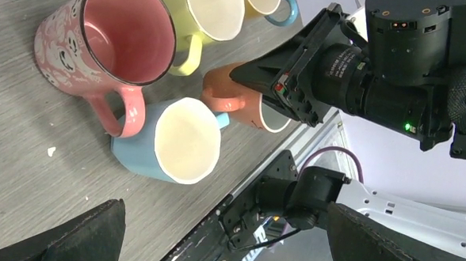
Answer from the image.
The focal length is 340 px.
<question>To move the pink mug at [105, 40] farther from the middle of the picture, which way would it have to go, right or left?</question>
<answer>Left.</answer>
<question>Going straight to the orange mug at [231, 98] from the pink mug at [105, 40], does the wrist move toward the image's left or right side?</question>
<answer>Right.</answer>
<question>Sorting the pink mug at [105, 40] and the orange mug at [231, 98] by pixel row counted from the top, largest first, which ends up first in the list: the orange mug at [231, 98] or the pink mug at [105, 40]?</question>
<answer>The orange mug.</answer>
